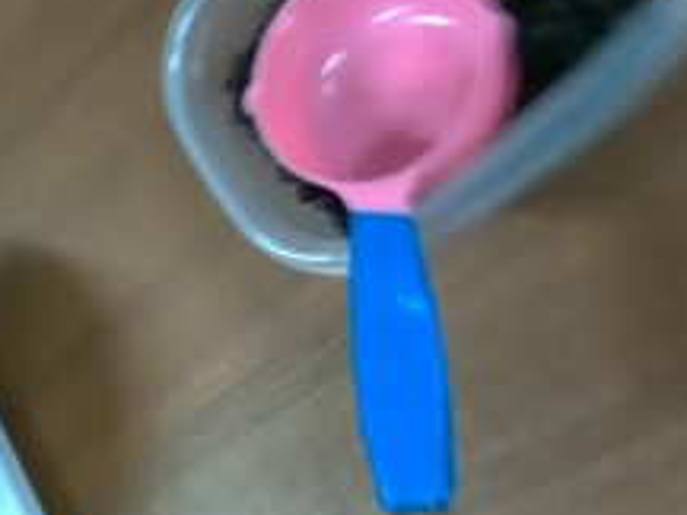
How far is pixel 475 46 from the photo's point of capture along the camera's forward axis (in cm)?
31.1

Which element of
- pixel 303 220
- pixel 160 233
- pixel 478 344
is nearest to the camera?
pixel 303 220

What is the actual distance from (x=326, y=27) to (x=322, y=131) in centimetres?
3.3

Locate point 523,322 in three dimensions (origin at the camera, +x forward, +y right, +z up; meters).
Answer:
(0.359, 0.057, -0.022)

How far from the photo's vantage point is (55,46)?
1.489ft

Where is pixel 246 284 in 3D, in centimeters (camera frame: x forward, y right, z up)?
(40.4, -3.9, -1.1)

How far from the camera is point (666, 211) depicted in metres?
0.344

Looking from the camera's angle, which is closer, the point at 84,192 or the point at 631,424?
the point at 631,424

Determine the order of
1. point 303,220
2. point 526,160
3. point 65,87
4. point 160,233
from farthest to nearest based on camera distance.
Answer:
point 65,87 > point 160,233 > point 303,220 > point 526,160

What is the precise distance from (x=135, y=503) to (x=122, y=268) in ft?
0.324

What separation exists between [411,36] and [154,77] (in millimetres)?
146

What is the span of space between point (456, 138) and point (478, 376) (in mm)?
96

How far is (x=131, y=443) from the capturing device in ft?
1.382

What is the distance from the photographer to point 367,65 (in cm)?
32.9

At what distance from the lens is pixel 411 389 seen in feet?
0.929

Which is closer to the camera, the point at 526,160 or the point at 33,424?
the point at 526,160

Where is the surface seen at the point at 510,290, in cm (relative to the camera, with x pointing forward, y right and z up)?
(36.2, 5.3, -1.1)

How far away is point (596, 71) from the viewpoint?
28.5cm

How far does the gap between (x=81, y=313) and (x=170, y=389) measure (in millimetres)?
57

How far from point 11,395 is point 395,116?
233mm

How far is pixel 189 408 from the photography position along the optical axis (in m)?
0.410

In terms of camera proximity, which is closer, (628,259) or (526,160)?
(526,160)

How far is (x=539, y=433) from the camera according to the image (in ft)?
1.161
